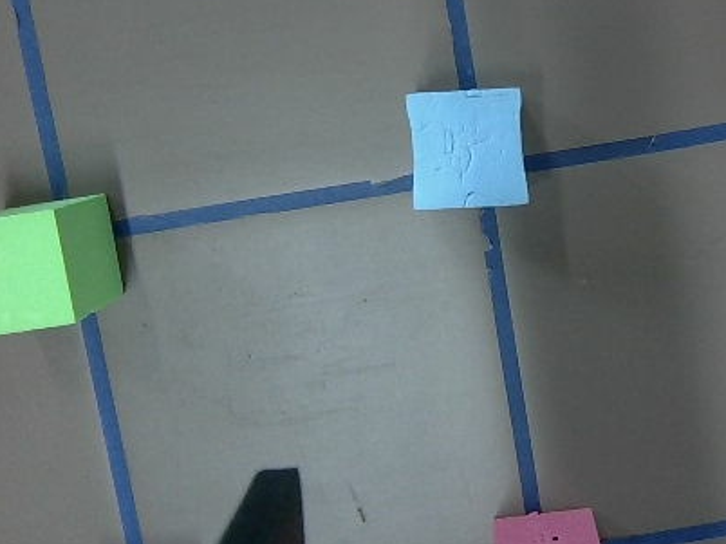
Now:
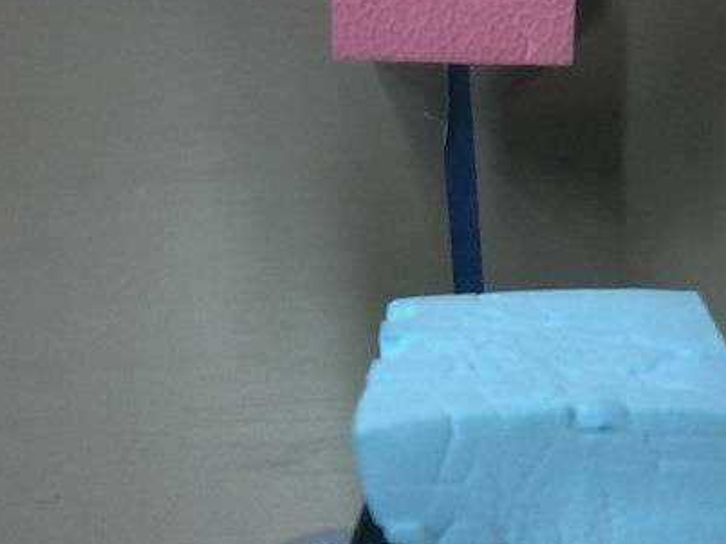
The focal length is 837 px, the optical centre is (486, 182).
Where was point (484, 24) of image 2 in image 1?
out of view
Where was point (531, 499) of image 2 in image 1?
moved
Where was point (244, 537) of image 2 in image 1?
[325, 119]
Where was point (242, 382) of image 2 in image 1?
[317, 19]
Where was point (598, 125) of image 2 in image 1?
out of view
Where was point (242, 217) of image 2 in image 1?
out of view
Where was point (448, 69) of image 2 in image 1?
out of view
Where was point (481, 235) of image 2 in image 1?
out of view
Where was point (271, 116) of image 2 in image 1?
out of view
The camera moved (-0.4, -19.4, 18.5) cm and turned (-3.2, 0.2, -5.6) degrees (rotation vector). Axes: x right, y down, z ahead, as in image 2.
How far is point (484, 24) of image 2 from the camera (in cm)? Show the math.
Same point in image 1: out of view, so can't triangulate
Depth ≈ 20.3 cm
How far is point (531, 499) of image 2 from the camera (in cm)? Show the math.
Same point in image 1: it moved, so can't triangulate
Depth ≈ 12.0 cm
